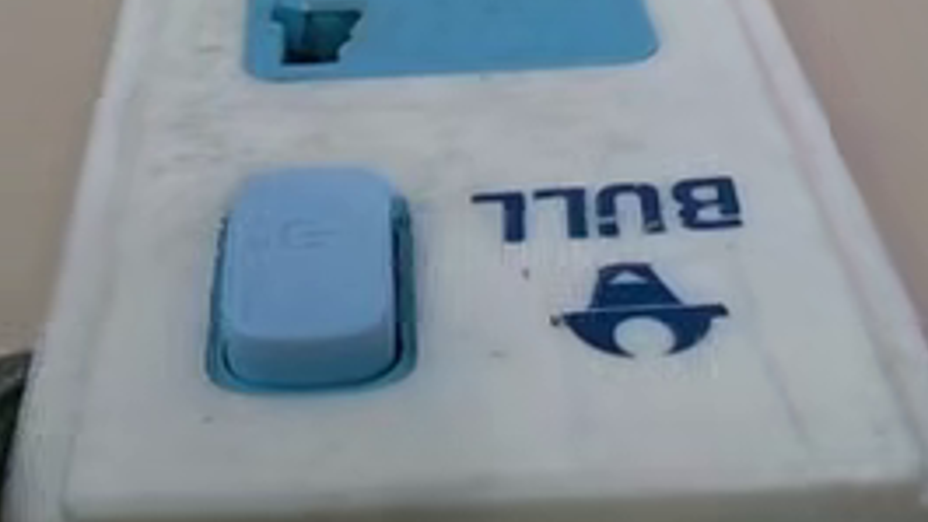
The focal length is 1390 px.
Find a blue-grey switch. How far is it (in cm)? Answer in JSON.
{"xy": [306, 250], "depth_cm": 8.4}
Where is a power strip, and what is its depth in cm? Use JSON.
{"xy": [488, 387], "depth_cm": 8.0}
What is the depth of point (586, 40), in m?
0.107
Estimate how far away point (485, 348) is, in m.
0.082
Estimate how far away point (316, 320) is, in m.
0.080
